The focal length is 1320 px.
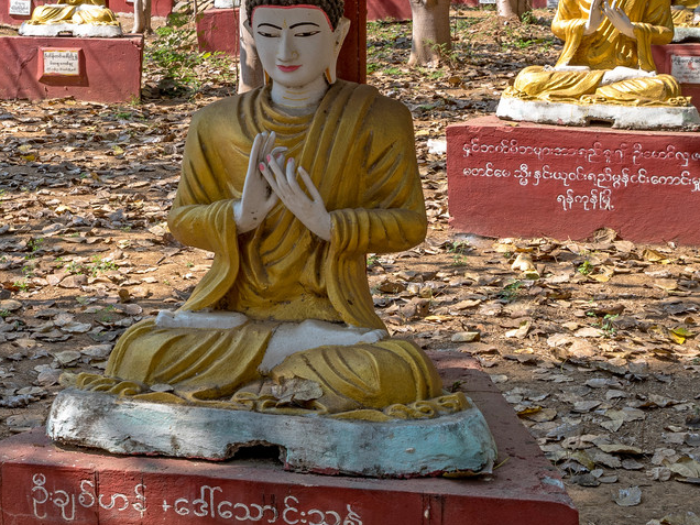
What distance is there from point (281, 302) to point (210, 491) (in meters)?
0.74

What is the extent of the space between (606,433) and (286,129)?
2220 mm

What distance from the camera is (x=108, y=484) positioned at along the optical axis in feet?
11.8

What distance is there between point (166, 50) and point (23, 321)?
10906mm

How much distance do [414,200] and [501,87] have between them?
998 cm

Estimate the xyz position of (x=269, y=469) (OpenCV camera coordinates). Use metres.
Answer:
(-0.22, 0.56, 3.61)

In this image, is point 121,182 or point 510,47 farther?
point 510,47

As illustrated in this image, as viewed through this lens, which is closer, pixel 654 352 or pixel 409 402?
pixel 409 402

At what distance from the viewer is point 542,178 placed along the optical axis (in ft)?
27.6

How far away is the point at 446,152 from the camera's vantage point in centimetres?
931

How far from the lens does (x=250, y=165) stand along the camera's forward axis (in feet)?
12.8

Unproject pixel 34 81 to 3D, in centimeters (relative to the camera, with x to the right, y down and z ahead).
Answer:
(-336, -193, 1377)

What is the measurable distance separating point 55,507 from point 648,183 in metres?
5.51

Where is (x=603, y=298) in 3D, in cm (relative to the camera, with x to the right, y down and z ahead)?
(133, 19, 730)

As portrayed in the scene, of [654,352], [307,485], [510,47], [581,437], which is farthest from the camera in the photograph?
[510,47]

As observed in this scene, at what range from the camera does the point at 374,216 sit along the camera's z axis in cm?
391

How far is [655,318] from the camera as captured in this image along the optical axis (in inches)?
274

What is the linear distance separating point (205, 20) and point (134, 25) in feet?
4.58

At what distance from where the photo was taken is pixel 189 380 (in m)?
3.81

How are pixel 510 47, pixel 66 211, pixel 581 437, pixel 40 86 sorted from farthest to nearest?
pixel 510 47
pixel 40 86
pixel 66 211
pixel 581 437

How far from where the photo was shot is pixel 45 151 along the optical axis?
11.3 meters

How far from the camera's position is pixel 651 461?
5.24 metres
